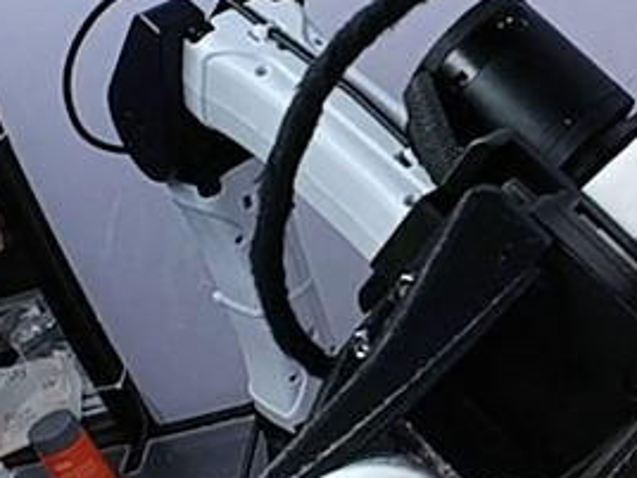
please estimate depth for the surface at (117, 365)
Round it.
Approximately 0.85 meters.
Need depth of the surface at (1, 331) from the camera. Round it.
The camera is 1.21 meters from the surface at (1, 331).
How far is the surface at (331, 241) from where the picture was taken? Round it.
Roughly 0.76 meters.
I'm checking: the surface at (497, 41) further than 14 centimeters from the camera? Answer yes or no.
yes
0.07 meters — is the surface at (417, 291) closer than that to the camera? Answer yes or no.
no
